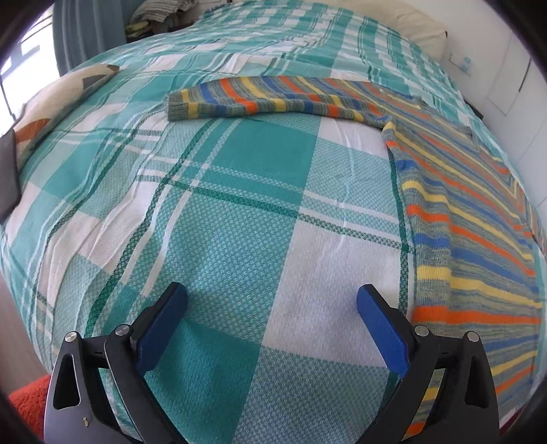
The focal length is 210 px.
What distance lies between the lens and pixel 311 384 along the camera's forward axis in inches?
3.24

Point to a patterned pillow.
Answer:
[51,113]

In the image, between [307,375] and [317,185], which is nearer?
[307,375]

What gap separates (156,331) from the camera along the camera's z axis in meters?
0.07

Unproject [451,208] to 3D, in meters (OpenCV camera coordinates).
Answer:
(0.173, -0.017, 0.147)

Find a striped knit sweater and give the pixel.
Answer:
(479, 246)

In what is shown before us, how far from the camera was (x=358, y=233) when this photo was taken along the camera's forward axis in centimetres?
12.9

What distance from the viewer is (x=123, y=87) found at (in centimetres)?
23.7

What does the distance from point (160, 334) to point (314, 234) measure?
0.323 ft

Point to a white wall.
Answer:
(513, 85)

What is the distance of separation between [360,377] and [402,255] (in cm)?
8.3

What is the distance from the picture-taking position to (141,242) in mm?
113

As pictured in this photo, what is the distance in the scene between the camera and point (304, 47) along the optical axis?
0.41 metres

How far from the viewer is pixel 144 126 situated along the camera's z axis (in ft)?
0.55

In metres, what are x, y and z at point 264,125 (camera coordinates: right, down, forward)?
(-0.006, -0.093, 0.179)

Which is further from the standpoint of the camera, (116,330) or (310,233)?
(310,233)

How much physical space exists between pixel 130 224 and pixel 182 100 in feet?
0.46

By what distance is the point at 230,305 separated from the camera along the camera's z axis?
0.329ft

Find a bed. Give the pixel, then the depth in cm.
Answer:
[212, 212], 12.7 cm

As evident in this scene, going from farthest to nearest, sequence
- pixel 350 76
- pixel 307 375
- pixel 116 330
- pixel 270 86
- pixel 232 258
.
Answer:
1. pixel 350 76
2. pixel 270 86
3. pixel 232 258
4. pixel 307 375
5. pixel 116 330

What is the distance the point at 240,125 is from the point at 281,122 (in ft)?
0.13
